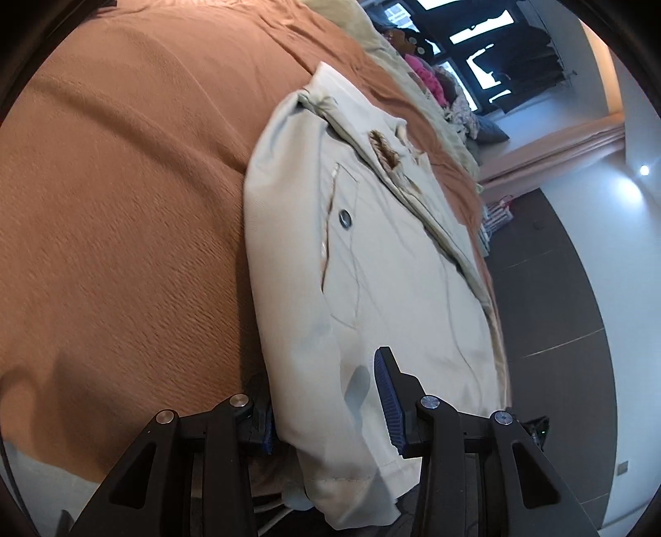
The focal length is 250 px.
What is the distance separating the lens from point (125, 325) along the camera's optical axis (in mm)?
69

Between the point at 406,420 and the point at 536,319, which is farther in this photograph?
the point at 536,319

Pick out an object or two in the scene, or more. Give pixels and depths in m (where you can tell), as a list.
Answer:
- dark window [483,73]
- cream jacket [393,269]: 0.226 m
- bed [124,207]: 0.077 m
- round snap button [344,217]: 0.191 m
- pale green cover [384,50]

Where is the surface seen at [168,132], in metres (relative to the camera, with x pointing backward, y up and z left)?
(-0.100, 0.085, 0.090)

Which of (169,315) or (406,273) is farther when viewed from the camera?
(406,273)

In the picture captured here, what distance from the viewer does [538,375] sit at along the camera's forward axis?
1.192m

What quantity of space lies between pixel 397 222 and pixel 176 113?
24.6 cm

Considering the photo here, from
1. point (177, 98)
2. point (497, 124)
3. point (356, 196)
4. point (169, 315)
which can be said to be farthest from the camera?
point (497, 124)

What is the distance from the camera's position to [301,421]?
0.080 m

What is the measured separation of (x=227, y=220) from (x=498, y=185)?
202.0cm

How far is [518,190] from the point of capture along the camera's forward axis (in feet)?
4.938

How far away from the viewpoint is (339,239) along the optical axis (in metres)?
0.174

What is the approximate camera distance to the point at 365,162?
287 mm

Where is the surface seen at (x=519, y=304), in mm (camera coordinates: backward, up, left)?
(-1467, -125, -1354)

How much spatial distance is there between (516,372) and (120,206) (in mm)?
1934

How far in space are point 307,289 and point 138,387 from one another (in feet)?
0.263

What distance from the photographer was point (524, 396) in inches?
47.63

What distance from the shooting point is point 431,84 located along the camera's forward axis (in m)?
1.226
